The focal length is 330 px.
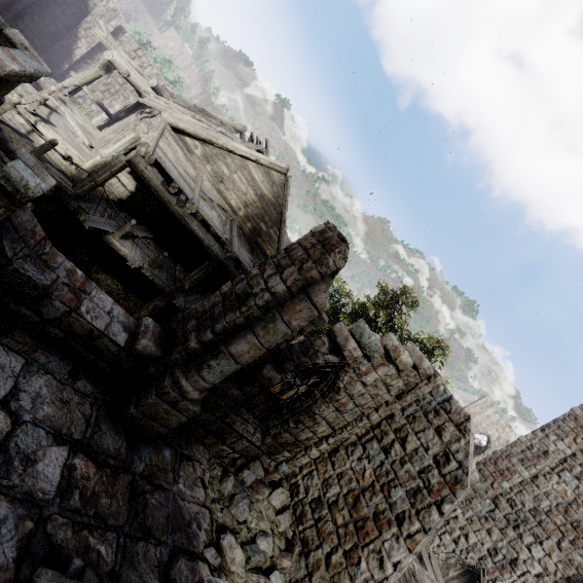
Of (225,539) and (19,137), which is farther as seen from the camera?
(19,137)

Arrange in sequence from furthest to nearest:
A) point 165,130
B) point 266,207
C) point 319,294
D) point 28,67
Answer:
point 266,207 > point 165,130 > point 319,294 > point 28,67

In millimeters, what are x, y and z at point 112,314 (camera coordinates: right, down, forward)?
(-3442, 418, 6182)

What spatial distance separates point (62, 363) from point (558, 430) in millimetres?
19315

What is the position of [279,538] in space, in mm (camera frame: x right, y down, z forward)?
(-320, 5891, 7994)

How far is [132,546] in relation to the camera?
5026 millimetres

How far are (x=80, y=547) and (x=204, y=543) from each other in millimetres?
2813

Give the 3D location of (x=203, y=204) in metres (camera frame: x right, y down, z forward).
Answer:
(-3.22, -3.18, 11.69)

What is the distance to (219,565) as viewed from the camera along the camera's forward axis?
6.45m

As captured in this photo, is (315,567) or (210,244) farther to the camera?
(210,244)

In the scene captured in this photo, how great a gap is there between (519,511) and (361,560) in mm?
11141

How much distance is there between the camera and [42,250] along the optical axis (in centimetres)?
535

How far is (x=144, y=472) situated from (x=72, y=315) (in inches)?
124

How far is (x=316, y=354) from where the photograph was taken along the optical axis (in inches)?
315

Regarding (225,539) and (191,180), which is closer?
(225,539)

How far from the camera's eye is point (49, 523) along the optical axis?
4.16 metres

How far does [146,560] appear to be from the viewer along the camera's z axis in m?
5.12

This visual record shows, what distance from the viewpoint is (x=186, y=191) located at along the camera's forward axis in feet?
35.5

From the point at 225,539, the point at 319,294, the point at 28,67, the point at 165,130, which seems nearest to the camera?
the point at 28,67

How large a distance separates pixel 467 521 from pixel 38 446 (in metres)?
17.3

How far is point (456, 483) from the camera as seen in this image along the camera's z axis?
7.63m

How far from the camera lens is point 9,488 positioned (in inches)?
156

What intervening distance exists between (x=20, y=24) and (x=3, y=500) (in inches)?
1134
